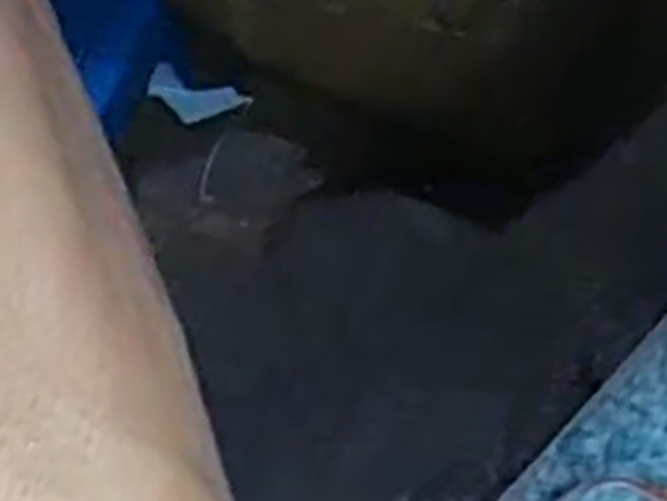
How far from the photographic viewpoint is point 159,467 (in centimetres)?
19.6

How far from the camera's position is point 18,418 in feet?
0.60

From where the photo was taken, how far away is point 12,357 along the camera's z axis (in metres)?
0.18

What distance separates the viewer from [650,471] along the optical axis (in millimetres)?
389

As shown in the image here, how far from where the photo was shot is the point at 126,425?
19.3 cm

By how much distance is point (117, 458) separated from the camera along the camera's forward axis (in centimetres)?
19.1

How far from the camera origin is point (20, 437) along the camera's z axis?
18.4 centimetres

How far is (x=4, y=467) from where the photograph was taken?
0.18 meters

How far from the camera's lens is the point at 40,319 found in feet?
0.62
